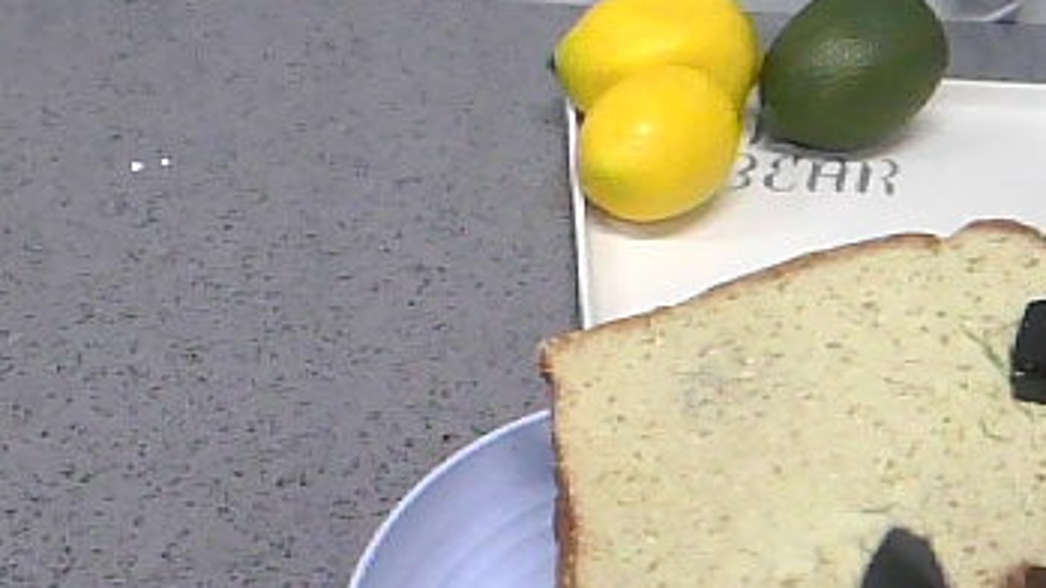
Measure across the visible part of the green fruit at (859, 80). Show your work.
Actual span ≈ 6.4 cm
Edges: (795, 16), (903, 124)
Span in pixels = √((903 − 795)² + (124 − 16)²) = 153 px
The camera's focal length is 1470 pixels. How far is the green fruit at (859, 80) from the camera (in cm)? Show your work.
Distance = focal length × actual span / span in pixels = 1470 × 6.4 / 153 = 61.5 cm
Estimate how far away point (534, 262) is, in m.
0.565
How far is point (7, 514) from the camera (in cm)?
44.0
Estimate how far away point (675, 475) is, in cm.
35.9
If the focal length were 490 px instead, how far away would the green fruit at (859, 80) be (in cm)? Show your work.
Distance = focal length × actual span / span in pixels = 490 × 6.4 / 153 = 20.5 cm
